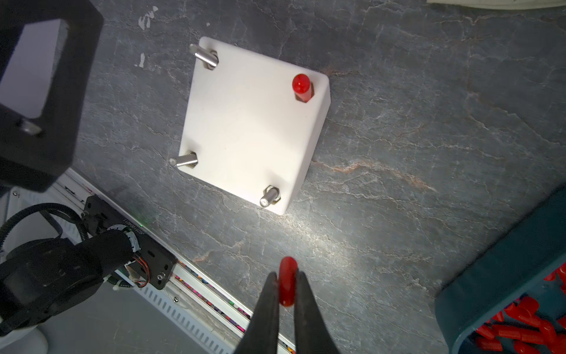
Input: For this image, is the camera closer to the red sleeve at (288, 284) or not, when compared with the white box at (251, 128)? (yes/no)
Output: yes
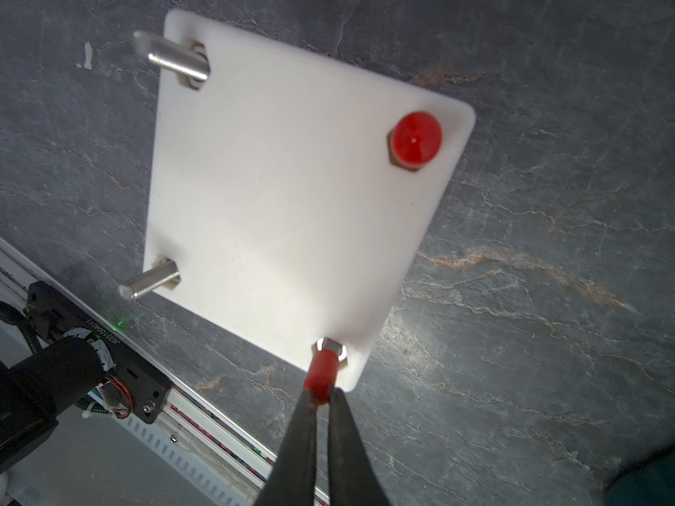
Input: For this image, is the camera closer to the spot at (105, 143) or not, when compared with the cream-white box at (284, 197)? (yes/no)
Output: no
